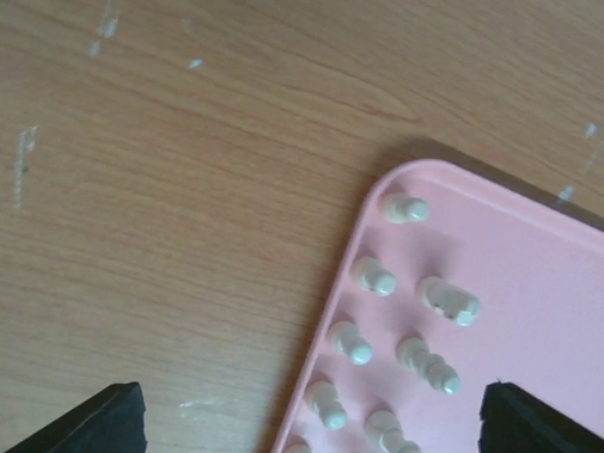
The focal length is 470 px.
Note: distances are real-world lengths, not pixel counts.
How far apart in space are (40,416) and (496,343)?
232mm

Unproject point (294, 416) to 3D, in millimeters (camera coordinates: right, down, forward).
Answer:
(-4, 96, 232)

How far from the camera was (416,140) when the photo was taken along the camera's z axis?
233 mm

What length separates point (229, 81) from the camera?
0.21 m

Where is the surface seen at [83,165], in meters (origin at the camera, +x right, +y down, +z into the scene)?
(-0.092, -0.025, 0.198)

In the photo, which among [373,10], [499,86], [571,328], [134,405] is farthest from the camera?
[571,328]

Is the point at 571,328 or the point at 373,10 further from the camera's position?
the point at 571,328

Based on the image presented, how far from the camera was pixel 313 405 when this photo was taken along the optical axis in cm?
22.5

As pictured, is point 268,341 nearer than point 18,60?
No

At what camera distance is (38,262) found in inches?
7.80

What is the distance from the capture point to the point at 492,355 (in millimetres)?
257

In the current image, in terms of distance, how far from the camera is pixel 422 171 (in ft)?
0.75

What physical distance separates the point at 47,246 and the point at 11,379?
0.06 metres

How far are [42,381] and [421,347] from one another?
0.588 ft

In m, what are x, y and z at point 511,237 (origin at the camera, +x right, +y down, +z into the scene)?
(0.113, 0.006, 0.250)

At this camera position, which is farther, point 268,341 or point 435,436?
point 435,436

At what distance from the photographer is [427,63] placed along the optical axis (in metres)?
0.23

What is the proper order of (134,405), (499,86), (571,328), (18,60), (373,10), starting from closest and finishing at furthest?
(134,405)
(18,60)
(373,10)
(499,86)
(571,328)

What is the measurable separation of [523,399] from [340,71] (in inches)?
6.90

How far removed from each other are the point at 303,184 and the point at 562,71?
155 mm

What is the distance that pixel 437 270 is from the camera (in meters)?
0.24

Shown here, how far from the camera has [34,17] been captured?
18.8 cm

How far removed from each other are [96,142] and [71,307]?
7.2cm
